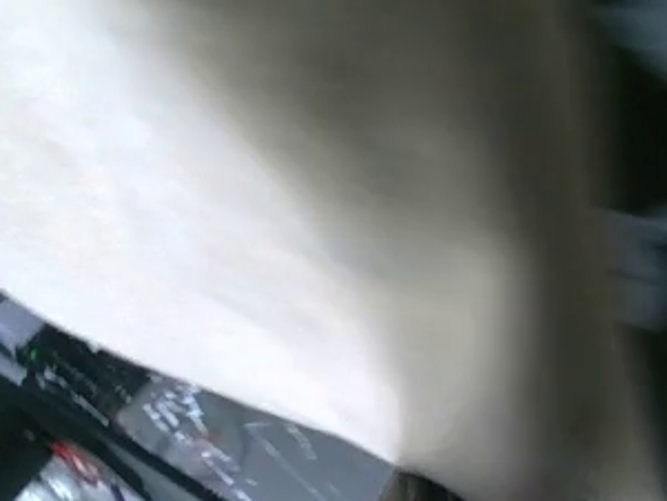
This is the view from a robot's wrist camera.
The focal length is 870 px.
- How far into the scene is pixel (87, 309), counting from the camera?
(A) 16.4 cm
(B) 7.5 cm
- A
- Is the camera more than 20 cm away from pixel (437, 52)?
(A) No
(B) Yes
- A
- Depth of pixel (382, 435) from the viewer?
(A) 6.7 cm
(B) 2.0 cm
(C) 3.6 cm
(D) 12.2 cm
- D
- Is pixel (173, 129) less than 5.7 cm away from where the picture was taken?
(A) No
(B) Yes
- A
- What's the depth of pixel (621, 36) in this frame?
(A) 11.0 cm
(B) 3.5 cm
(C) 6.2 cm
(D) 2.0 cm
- C
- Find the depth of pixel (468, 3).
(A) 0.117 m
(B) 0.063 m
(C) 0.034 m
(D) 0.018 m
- B
